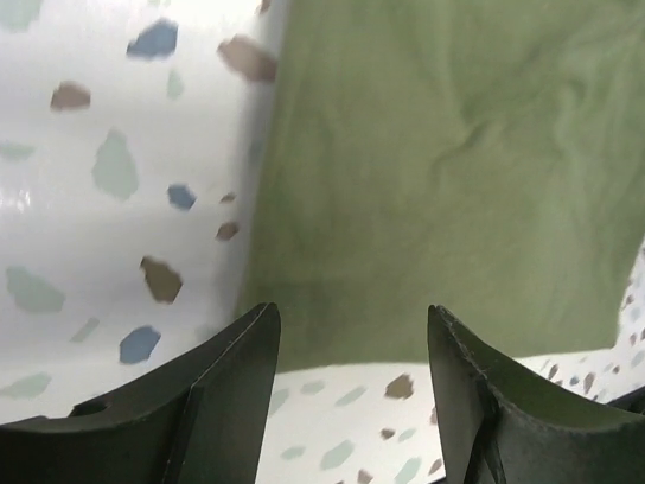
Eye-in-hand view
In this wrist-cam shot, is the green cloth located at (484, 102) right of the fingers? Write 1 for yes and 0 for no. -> 1
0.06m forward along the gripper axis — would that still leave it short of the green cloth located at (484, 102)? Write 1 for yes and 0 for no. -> 1
